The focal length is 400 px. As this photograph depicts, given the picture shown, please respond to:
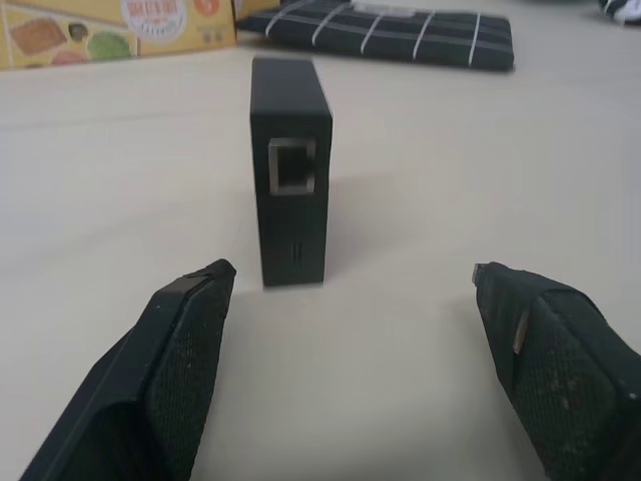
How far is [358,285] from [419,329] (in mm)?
22

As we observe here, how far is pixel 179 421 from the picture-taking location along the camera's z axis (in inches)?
2.61

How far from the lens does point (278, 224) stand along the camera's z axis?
0.104 metres

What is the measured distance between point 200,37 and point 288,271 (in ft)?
0.915

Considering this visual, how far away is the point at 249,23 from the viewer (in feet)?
1.028

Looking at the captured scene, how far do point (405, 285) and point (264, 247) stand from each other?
0.042 meters

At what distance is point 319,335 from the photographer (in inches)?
4.14

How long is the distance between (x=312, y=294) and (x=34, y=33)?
0.307 meters

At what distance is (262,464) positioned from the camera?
0.263 feet

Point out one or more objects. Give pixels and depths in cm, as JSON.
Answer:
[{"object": "small black box", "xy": [290, 206], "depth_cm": 10.1}]

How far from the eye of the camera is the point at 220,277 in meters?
0.096

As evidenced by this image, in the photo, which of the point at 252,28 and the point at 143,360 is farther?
the point at 252,28

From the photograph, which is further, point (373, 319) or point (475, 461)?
point (373, 319)

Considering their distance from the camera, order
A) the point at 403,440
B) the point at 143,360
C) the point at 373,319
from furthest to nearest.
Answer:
1. the point at 373,319
2. the point at 403,440
3. the point at 143,360

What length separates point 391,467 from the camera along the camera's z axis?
0.080 metres

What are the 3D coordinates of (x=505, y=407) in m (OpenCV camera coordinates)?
(0.042, 0.038, 0.089)

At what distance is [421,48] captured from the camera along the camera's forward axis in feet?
0.906

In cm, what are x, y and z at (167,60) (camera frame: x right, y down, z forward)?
(-11.9, -14.2, 30.5)
